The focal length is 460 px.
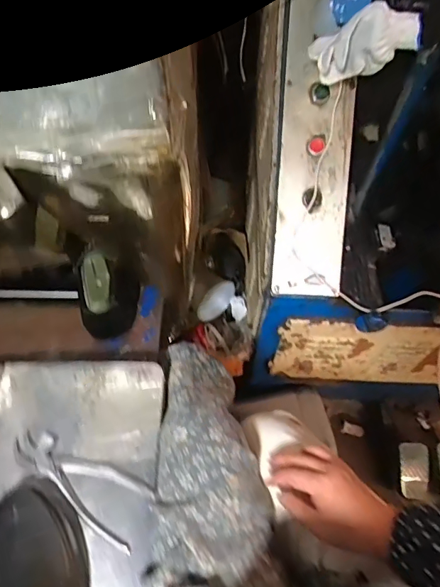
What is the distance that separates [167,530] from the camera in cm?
50.2

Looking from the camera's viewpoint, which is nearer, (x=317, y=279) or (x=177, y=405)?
(x=177, y=405)

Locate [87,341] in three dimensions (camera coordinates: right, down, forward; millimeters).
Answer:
(-213, 78, 745)

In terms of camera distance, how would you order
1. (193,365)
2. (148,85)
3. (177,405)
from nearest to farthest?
1. (148,85)
2. (177,405)
3. (193,365)

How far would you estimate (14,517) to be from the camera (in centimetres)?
51.1

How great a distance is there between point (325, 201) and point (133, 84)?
1.665 feet

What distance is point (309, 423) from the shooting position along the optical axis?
125.3cm

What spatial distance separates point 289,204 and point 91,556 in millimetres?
626

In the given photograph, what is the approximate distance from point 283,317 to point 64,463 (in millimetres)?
511

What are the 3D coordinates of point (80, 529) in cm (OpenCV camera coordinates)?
(-16.6, 28.0, 54.6)

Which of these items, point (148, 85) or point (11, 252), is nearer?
point (148, 85)

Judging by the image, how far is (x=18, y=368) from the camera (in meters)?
0.641

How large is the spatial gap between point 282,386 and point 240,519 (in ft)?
2.539

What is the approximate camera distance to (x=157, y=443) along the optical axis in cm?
59.4

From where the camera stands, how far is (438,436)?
135.7 centimetres

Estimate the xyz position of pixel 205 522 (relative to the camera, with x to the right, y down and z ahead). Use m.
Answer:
(-0.015, 0.245, 0.493)

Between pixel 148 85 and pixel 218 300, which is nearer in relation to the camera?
pixel 148 85

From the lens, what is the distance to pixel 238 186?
1.541 meters

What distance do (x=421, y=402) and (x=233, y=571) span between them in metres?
1.066

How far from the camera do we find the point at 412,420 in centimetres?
139.3

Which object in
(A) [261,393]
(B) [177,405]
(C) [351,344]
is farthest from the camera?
(A) [261,393]

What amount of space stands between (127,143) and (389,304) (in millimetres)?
628

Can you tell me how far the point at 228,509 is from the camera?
51.4 cm
